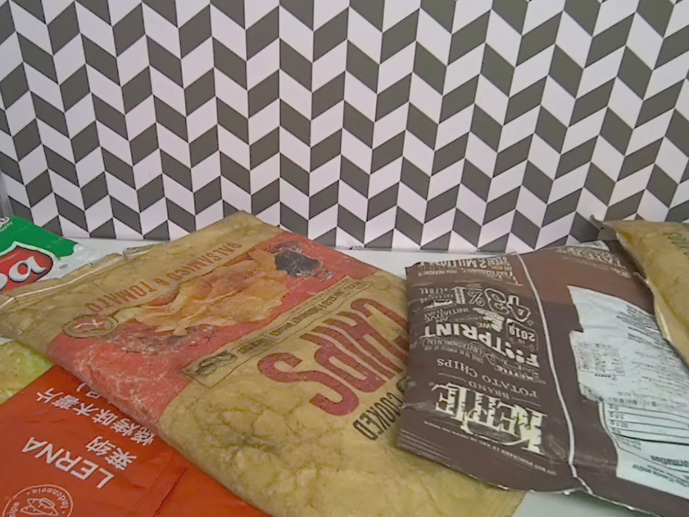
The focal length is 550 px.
How far does point column 151, row 131 lie from the point of view of this shot (cm)? No need to be exact. Just the number.
Answer: 43
Let me know the depth of point column 183, row 29. Use cm. No need to be exact. Just the number.
Answer: 40
Verify: point column 316, row 118 has smaller depth from the camera than point column 319, row 291. Return a boolean.
Answer: False
Distance from point column 552, row 352 to point column 316, row 118 (cm)? No need to be exact. Just the number.
Answer: 24
distance camera point column 176, row 178
Use cm. No need to be exact. Just the number.
Answer: 44
distance from point column 176, row 178 to point column 183, row 29 (cm)? No need to be exact. Just the number.
Answer: 11
